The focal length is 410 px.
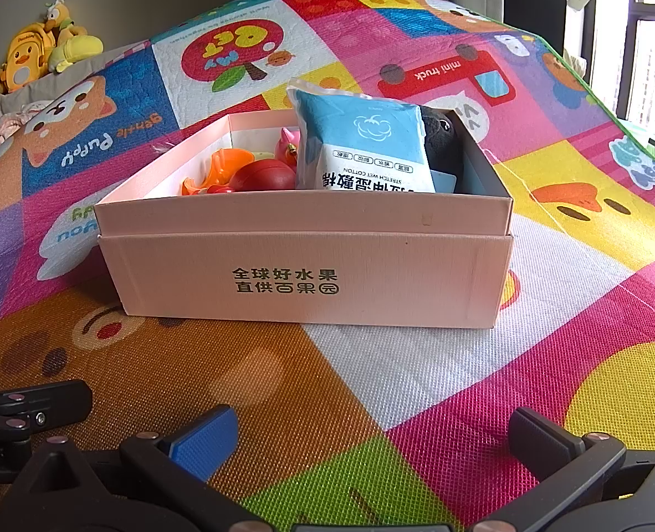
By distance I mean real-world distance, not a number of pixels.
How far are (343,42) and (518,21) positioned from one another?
0.717 meters

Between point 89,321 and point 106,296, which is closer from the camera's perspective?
point 89,321

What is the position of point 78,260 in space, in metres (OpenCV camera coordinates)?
(-0.203, -0.010, 0.293)

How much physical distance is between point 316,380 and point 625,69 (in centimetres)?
346.0

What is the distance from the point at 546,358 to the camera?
0.170m

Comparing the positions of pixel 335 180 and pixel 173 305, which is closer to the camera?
pixel 335 180

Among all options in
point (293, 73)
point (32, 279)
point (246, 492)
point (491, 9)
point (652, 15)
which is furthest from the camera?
point (652, 15)

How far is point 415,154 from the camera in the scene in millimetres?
197

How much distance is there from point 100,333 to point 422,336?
0.586 ft

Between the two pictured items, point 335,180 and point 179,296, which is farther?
point 179,296

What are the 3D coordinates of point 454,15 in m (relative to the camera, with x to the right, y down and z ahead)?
(0.181, -0.395, 0.534)

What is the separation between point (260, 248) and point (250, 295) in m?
0.027

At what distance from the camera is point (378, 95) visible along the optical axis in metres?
0.432

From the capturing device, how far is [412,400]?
0.160 m

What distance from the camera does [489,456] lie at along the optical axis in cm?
13.2

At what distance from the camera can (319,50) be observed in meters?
0.458

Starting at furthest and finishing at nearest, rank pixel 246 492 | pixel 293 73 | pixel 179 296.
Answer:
1. pixel 293 73
2. pixel 179 296
3. pixel 246 492

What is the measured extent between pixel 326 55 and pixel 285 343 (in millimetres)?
390

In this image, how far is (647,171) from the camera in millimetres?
381

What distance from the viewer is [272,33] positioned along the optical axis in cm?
47.9

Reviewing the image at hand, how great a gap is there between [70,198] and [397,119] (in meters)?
0.351

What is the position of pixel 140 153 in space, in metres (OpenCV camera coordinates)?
(-0.204, -0.125, 0.406)

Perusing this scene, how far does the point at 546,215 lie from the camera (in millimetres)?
298
